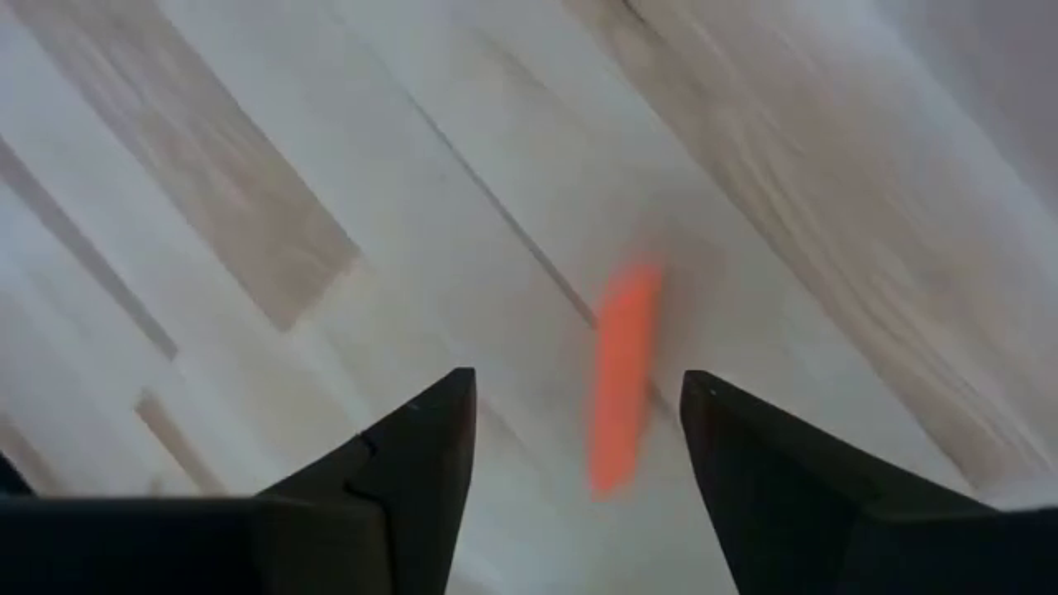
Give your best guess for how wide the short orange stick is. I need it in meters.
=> 0.015 m
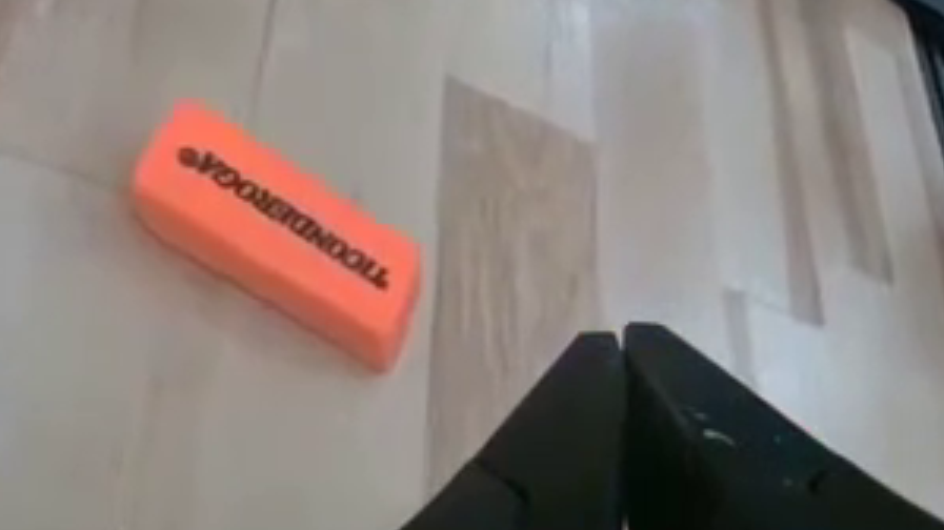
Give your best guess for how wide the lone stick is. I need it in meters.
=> 0.023 m
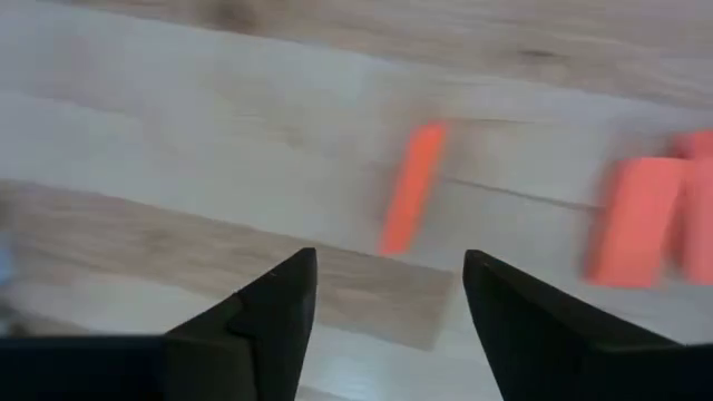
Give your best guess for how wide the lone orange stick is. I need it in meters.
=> 0.015 m
